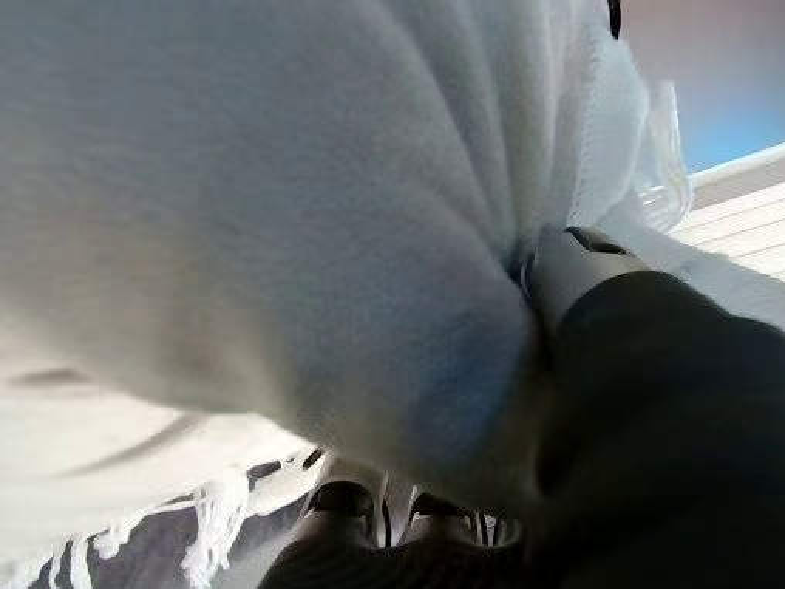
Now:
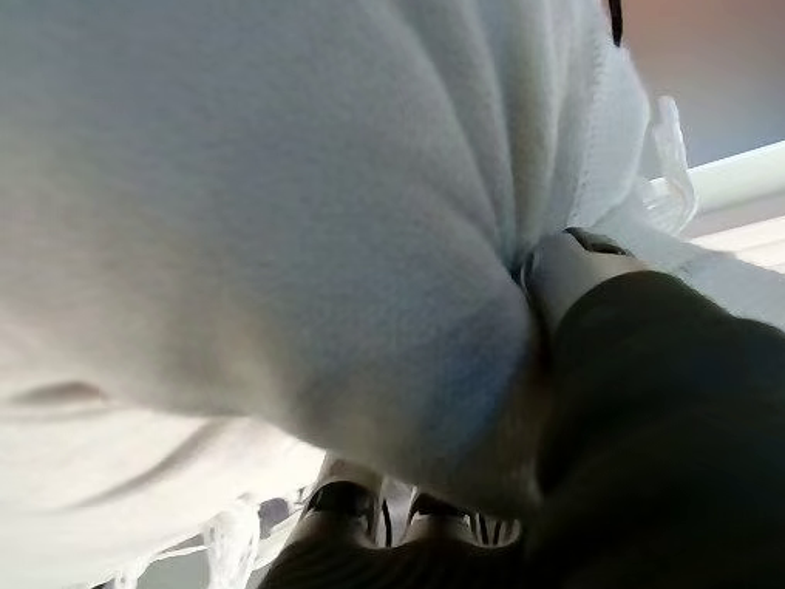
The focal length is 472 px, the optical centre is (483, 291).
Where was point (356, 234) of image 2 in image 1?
moved
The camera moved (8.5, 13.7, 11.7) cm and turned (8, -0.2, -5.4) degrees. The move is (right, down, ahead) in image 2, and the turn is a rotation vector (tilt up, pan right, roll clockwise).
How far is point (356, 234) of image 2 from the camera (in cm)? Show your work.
Same point in image 1: it moved, so can't triangulate
Depth by eye ≈ 6.8 cm
